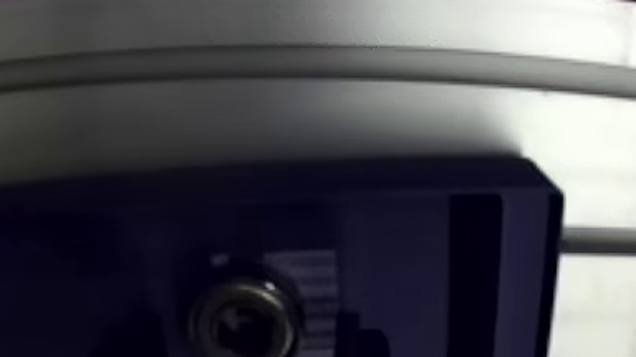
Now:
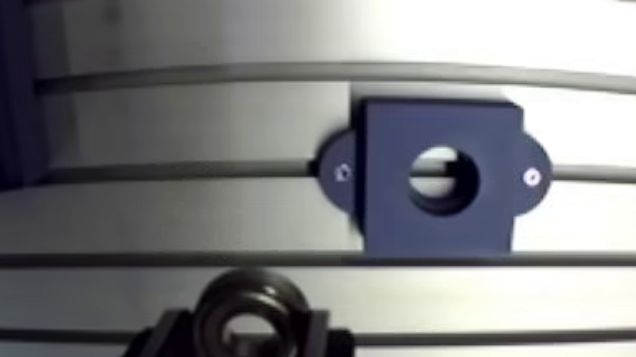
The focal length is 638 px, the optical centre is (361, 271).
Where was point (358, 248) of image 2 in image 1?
out of view
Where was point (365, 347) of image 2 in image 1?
out of view
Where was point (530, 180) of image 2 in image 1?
out of view
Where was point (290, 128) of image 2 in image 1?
out of view
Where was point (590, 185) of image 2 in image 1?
out of view
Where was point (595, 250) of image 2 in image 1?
out of view
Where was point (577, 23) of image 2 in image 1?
out of view
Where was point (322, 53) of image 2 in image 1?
out of view
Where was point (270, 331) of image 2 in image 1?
out of view
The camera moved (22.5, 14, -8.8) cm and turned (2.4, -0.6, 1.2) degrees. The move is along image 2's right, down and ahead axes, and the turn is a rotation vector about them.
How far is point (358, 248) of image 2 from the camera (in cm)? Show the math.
Match in image 1: out of view, so can't triangulate
Depth ≈ 33.7 cm
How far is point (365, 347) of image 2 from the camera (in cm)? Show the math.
Match in image 1: out of view, so can't triangulate
Depth ≈ 36.2 cm
